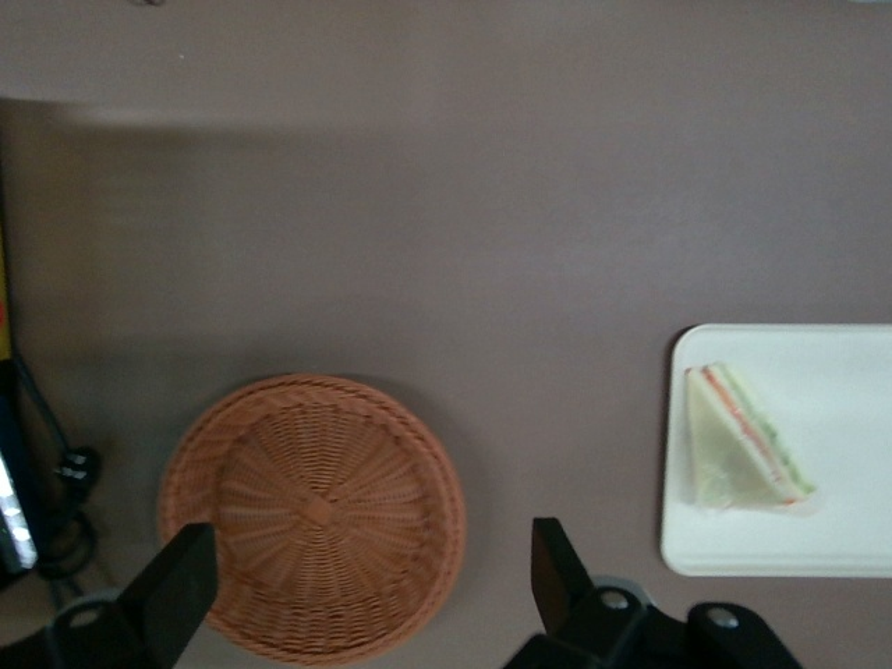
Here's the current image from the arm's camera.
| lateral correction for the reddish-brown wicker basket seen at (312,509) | left: 12.8 cm |
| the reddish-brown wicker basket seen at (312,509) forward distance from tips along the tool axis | 37.0 cm |
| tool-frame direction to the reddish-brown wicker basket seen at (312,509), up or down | down |
